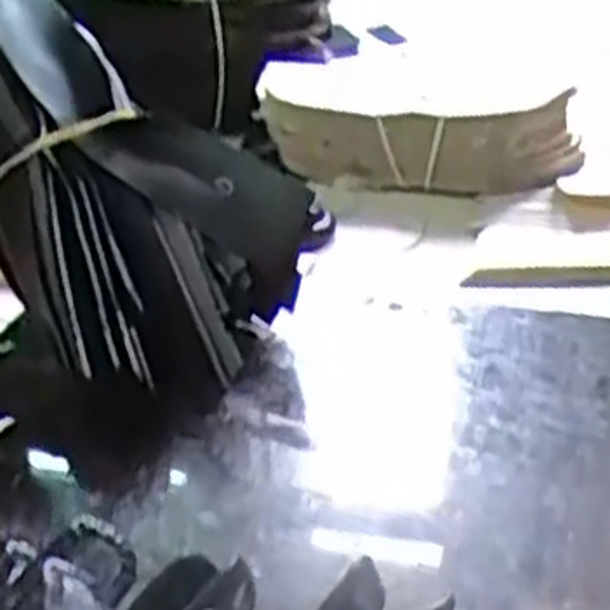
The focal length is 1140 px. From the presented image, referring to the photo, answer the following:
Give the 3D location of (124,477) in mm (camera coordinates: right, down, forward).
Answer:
(-59, 57, 374)

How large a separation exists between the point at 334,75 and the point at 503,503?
1.868ft

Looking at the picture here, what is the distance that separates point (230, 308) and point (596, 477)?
138 mm

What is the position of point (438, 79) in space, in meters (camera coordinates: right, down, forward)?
(0.121, -0.204, 1.042)

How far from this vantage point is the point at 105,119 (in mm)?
439

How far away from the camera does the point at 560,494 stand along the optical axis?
35.3 centimetres

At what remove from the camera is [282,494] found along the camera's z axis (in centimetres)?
35.7

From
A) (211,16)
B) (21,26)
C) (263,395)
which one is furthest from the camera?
(211,16)

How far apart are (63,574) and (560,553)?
14.3cm

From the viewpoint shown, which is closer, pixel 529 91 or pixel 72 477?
pixel 72 477

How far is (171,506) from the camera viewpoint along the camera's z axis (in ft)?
1.177

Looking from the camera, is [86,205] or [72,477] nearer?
[72,477]

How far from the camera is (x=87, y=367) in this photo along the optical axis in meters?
0.372

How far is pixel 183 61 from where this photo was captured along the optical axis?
674 millimetres

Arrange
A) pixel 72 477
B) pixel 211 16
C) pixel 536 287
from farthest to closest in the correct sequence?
pixel 211 16, pixel 536 287, pixel 72 477

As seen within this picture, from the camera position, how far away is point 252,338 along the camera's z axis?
433mm

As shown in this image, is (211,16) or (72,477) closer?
(72,477)

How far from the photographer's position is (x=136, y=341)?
0.387m

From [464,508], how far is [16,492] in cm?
14.4

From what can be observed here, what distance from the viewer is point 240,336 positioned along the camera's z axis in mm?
433

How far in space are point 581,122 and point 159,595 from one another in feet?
2.782

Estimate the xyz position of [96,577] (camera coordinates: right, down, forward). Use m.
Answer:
(-0.054, 0.071, 0.296)

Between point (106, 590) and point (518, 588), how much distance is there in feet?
0.379
